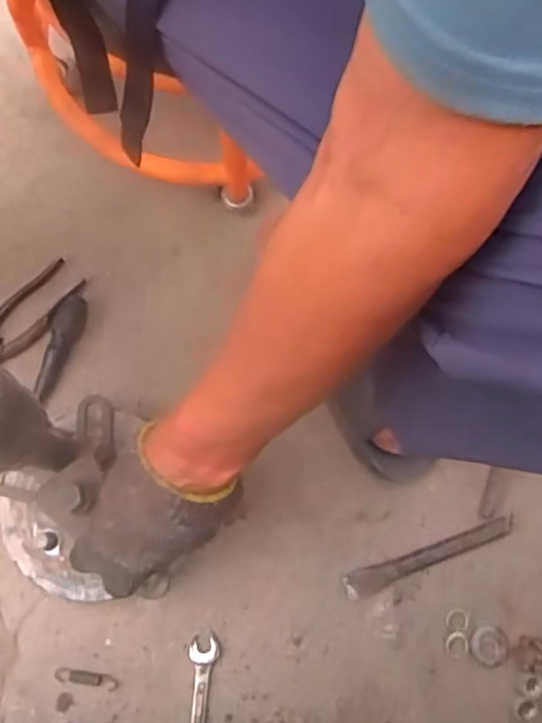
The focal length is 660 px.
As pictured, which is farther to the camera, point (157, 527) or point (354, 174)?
point (157, 527)

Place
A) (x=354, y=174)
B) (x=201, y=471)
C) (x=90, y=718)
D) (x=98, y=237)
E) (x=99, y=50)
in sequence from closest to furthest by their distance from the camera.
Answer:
(x=354, y=174) < (x=201, y=471) < (x=99, y=50) < (x=90, y=718) < (x=98, y=237)

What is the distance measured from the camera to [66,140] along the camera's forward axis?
71.0 cm

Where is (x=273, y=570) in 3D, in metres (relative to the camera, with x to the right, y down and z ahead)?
(0.002, 0.196, 0.610)

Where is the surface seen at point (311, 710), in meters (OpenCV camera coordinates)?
(0.036, 0.311, 0.572)

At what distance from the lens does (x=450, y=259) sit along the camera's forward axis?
25.4 centimetres

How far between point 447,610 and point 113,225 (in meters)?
0.499

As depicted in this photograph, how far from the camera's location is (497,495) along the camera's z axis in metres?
0.620

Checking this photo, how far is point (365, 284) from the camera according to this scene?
0.265 meters

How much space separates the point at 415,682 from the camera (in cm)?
57.9

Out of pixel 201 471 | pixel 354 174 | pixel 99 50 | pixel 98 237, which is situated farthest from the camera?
pixel 98 237

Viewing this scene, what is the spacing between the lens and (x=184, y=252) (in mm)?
688

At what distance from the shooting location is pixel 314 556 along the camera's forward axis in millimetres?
611

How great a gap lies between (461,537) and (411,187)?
44.5 cm

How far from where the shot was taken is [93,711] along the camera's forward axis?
22.58 inches

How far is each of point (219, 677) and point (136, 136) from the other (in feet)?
1.491

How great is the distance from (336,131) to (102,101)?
30.5cm

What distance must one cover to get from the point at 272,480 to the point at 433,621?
0.198 meters

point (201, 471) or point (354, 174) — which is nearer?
point (354, 174)

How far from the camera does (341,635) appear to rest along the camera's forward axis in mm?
590

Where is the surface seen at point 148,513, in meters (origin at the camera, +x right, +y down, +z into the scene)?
(-0.081, 0.101, 0.439)

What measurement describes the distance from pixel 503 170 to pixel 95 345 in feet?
1.642
